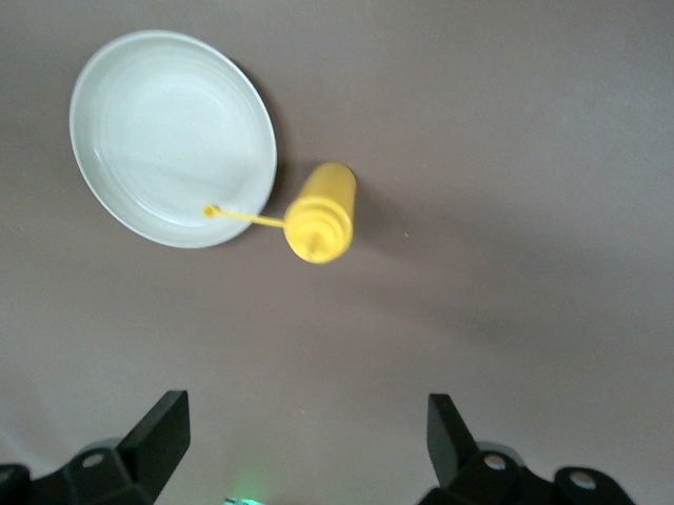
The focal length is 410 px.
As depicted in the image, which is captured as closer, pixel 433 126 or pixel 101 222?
pixel 433 126

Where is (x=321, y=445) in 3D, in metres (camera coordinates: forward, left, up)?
(0.551, 0.025, -0.260)

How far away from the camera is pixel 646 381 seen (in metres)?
0.478

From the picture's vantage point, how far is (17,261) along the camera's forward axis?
0.471 meters

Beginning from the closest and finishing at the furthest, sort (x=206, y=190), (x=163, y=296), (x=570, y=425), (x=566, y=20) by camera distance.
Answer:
(x=566, y=20), (x=206, y=190), (x=163, y=296), (x=570, y=425)

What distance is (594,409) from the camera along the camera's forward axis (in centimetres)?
49.8

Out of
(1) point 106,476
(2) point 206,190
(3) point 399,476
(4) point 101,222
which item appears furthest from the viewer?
(3) point 399,476

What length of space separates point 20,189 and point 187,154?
199 millimetres

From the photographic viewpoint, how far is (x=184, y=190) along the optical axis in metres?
0.419

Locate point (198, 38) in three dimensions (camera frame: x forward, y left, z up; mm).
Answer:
(369, 129, 197)

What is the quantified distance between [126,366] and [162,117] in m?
0.323

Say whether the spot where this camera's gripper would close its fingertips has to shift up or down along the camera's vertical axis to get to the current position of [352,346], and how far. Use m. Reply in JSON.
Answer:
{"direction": "down", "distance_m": 0.050}

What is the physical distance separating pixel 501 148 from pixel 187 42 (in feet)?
0.982

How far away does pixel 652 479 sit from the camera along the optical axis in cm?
53.5

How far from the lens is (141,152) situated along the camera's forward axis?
40.6 centimetres

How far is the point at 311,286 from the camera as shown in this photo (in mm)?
458

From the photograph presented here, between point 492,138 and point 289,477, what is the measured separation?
51.9 centimetres

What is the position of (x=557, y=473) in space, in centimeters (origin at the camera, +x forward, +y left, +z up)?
(10.0, -5.4, -5.4)

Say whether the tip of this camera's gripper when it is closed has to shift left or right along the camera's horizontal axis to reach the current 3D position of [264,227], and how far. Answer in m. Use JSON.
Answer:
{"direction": "left", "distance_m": 0.069}

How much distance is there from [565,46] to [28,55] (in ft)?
1.615

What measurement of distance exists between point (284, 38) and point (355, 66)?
68mm

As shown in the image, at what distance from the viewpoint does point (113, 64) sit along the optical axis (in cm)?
36.3

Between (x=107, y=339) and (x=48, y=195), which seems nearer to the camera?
(x=48, y=195)

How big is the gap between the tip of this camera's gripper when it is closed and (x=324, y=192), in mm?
170

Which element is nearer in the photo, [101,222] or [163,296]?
[101,222]

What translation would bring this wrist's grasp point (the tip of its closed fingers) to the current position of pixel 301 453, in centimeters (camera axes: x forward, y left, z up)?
(39.6, 4.2, -21.6)

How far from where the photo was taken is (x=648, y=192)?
0.394 m
